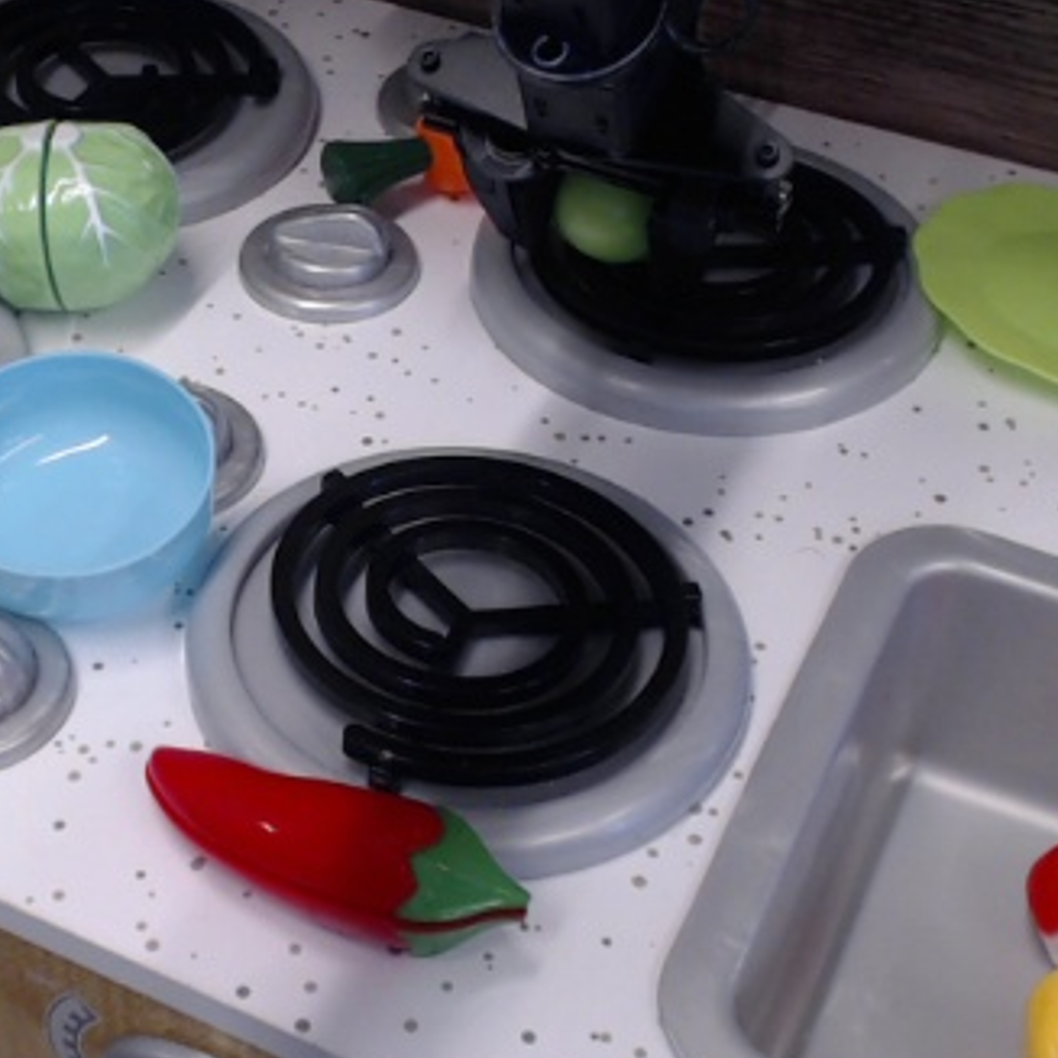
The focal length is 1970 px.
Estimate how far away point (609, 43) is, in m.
0.445
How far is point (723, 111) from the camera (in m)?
0.490
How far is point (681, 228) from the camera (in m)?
0.504
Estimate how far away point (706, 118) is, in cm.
49.0
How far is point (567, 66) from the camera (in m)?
0.451
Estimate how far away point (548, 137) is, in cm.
49.8
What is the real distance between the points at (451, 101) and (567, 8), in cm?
9.1
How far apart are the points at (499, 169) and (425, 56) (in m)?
0.035
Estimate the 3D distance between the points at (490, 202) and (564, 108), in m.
0.063
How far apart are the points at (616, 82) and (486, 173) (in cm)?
7.0
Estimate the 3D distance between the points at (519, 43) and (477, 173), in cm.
7.4
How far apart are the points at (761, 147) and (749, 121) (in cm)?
0.8
